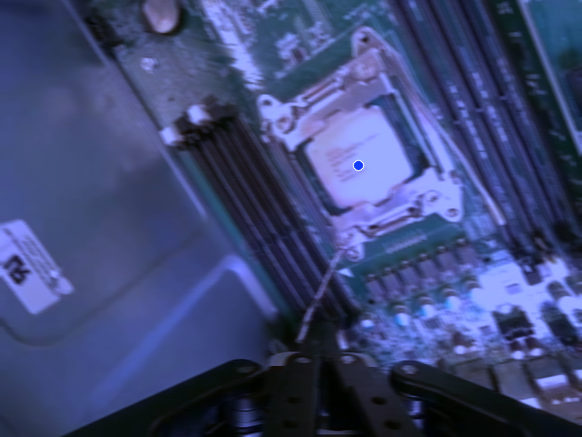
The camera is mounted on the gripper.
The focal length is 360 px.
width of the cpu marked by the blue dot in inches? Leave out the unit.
1.7
